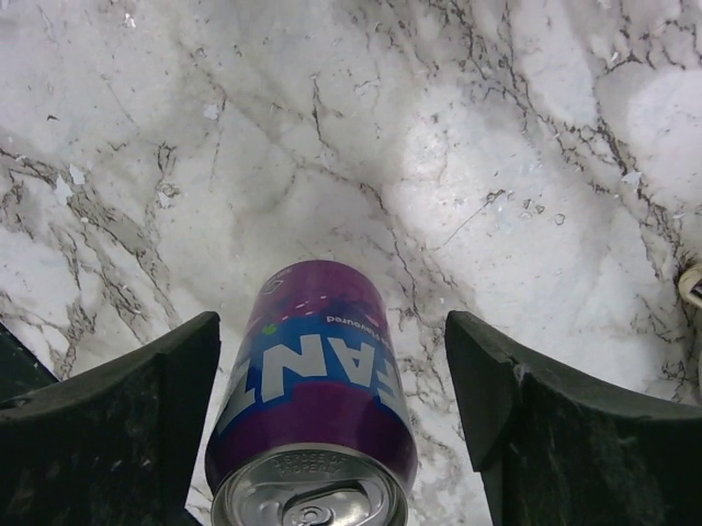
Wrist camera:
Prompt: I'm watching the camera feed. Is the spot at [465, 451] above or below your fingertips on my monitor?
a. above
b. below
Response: b

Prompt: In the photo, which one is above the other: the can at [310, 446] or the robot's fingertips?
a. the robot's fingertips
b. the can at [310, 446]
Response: a

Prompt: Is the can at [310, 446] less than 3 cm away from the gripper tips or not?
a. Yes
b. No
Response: b

